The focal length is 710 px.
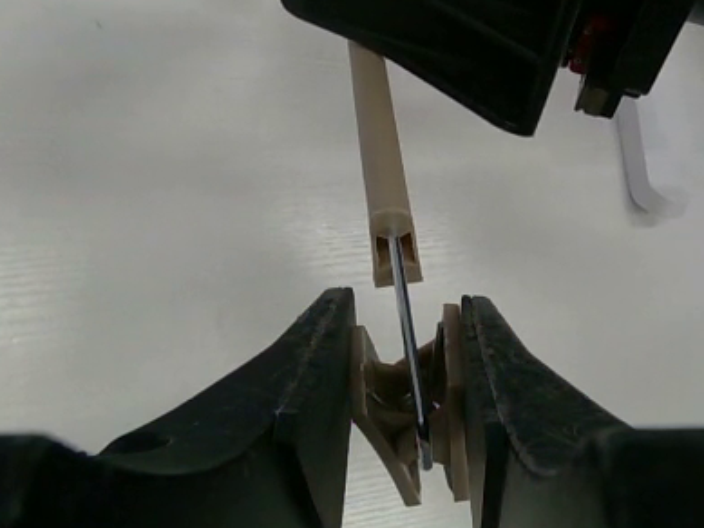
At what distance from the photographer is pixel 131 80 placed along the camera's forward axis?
1.156 feet

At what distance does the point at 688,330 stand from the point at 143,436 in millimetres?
468

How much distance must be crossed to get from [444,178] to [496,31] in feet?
0.789

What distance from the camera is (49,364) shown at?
0.323 m

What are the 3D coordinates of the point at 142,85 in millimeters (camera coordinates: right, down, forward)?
(-101, -87, 354)

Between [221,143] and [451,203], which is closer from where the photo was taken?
[221,143]

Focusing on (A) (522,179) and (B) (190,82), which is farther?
(A) (522,179)

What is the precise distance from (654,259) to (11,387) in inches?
15.14

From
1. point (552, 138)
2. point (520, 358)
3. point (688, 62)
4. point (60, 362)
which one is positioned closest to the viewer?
point (520, 358)

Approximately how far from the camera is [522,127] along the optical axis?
0.183m

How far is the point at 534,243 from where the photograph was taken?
1.411 ft

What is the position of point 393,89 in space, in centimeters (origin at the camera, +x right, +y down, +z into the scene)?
(2.5, -10.2, 40.9)

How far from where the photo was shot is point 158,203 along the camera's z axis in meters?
0.349

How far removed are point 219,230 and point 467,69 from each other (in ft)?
0.663

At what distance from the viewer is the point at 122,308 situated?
337 mm

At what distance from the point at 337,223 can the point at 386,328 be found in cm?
6.2

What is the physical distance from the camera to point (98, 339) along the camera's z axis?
33.1 cm

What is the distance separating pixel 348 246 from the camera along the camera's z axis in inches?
15.07

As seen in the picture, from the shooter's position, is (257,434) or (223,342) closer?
(257,434)

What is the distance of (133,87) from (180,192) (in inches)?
2.18

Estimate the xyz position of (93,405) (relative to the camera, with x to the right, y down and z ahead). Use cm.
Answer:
(-11.2, 6.1, 32.7)

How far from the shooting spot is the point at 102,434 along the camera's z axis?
0.326m

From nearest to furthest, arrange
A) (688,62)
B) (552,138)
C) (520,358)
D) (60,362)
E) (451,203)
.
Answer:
(520,358) < (60,362) < (451,203) < (552,138) < (688,62)
